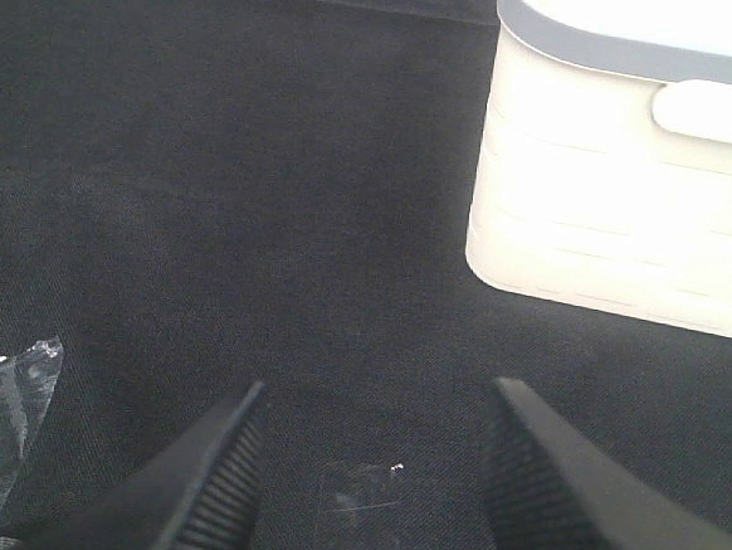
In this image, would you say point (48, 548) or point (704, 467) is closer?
point (48, 548)

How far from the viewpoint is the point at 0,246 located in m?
0.427

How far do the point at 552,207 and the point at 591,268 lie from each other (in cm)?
6.1

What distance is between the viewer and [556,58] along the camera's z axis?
11.04 inches

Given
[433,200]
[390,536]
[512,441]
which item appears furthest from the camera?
[433,200]

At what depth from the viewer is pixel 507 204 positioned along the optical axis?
364mm

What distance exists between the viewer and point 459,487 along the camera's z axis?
348mm

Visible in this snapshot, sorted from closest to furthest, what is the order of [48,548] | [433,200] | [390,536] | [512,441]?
[48,548] < [512,441] < [390,536] < [433,200]

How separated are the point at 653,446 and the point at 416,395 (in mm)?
140

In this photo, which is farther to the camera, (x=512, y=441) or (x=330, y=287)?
(x=330, y=287)

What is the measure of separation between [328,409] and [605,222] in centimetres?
19.2

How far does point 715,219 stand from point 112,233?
376mm

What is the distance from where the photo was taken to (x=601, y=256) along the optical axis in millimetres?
379

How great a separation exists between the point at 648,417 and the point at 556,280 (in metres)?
0.098

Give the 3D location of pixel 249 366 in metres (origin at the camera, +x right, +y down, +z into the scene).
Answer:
(-0.071, 0.056, 0.384)

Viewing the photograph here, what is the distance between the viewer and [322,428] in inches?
14.32

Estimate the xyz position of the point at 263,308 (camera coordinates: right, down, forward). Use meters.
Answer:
(-0.067, 0.022, 0.411)

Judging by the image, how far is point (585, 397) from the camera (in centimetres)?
38.6

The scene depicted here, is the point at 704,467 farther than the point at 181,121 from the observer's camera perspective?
No

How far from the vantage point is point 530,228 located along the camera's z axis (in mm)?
372

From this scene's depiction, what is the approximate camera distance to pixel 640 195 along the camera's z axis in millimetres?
333

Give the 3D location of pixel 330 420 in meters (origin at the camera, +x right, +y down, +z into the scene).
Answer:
(-0.021, 0.084, 0.367)

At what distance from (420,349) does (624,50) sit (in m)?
0.208
